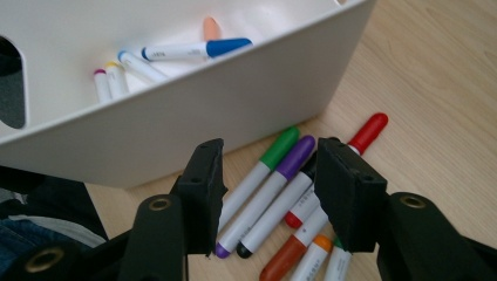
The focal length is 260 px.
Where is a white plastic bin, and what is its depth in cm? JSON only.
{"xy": [193, 110], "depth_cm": 14.7}
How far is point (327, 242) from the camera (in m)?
0.21
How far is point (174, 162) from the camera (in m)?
0.21
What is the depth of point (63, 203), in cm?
33.4
